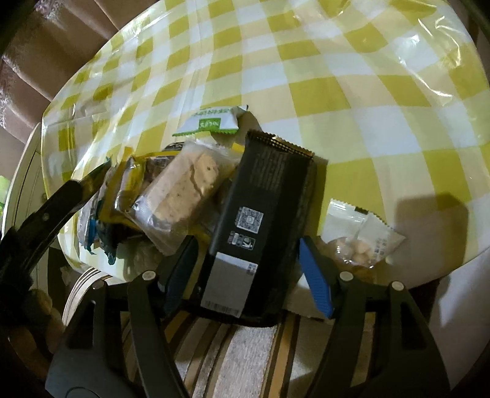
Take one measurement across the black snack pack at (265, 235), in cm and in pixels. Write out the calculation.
Physical size: about 4.9 cm
Endpoints: (219, 219), (296, 246)
Apparent size = sqrt((296 - 219)^2 + (246 - 219)^2) = 82 px
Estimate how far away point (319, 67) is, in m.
0.180
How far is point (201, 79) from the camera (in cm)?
24.6
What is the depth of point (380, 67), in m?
0.151
